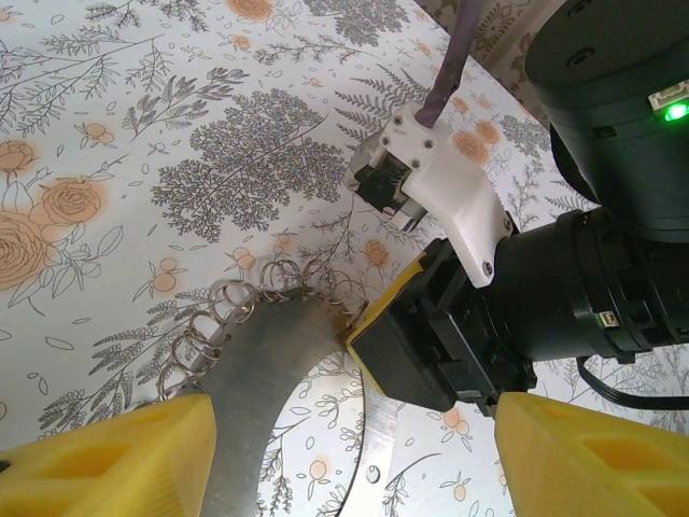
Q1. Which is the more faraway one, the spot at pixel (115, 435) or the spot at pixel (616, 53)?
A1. The spot at pixel (616, 53)

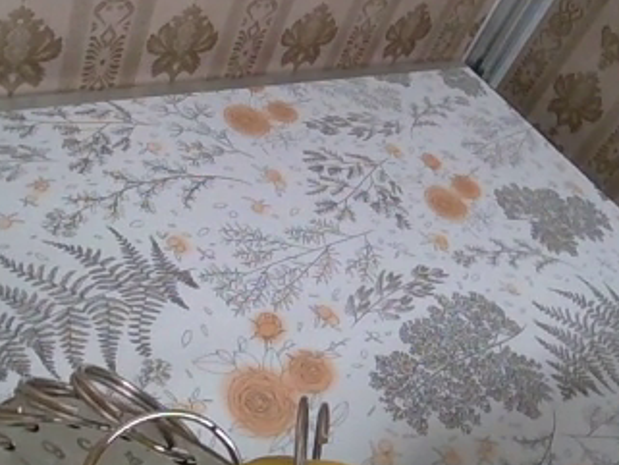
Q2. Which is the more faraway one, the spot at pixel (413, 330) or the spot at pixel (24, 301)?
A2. The spot at pixel (413, 330)

